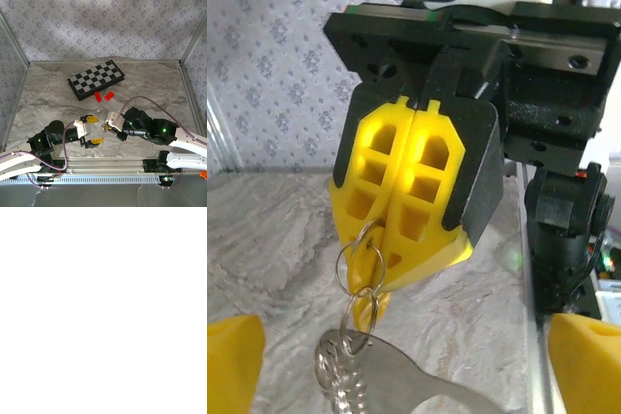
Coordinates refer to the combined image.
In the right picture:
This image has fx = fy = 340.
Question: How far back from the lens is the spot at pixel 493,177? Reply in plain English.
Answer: It's about 11.8 cm away.

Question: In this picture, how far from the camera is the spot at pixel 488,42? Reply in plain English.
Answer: About 10.1 cm from the camera.

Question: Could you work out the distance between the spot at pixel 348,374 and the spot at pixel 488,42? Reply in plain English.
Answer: Approximately 12.1 cm.

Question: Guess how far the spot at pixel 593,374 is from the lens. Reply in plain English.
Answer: Around 7.4 cm.

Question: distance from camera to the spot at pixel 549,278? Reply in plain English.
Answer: It's roughly 42.6 cm from the lens.

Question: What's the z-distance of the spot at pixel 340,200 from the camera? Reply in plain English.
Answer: Its depth is about 11.9 cm.

